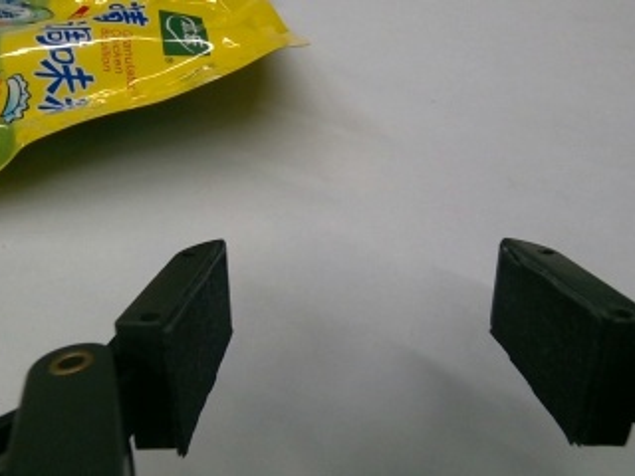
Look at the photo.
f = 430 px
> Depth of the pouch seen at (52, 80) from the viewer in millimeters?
172 mm
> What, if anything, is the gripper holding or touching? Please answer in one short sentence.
The gripper is not holding anything.
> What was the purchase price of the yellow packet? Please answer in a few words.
The photo cannot show that.
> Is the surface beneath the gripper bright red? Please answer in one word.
No
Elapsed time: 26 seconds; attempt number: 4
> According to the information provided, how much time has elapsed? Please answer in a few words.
26 seconds
